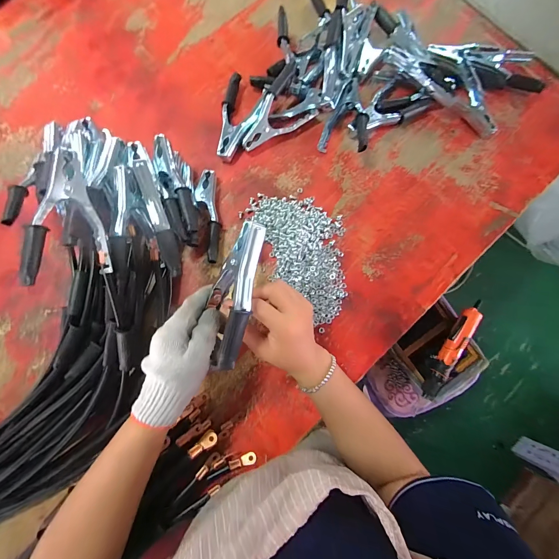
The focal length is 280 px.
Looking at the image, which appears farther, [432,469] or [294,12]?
[432,469]

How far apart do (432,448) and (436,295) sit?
1.25 m

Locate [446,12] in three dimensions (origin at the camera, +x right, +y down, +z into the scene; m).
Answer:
(0.323, -0.516, 0.545)

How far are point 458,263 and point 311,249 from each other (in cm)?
23.6

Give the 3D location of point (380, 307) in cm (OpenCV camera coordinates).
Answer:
(15.4, 4.3, 43.0)

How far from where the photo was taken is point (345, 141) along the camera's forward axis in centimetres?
48.0

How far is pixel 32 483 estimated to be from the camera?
374 millimetres

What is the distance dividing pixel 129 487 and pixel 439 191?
578 mm

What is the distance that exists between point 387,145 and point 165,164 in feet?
1.18

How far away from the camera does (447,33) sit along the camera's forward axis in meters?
0.54

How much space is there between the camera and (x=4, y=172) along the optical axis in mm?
468

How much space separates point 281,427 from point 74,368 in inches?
11.67

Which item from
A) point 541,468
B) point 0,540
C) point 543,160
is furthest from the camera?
point 541,468

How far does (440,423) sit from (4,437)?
149.6 centimetres

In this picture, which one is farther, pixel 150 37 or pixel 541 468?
pixel 541 468

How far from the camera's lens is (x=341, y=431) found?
14.12 inches

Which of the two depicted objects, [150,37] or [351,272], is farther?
[150,37]

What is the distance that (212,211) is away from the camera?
43.0 centimetres

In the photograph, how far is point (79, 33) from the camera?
0.51 meters

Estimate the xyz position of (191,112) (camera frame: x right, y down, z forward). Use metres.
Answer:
(-0.155, -0.293, 0.494)

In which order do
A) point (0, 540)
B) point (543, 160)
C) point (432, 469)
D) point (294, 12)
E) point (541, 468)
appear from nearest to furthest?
point (0, 540) < point (543, 160) < point (294, 12) < point (541, 468) < point (432, 469)

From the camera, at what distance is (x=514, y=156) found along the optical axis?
1.561ft

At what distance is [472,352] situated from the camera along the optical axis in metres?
0.68
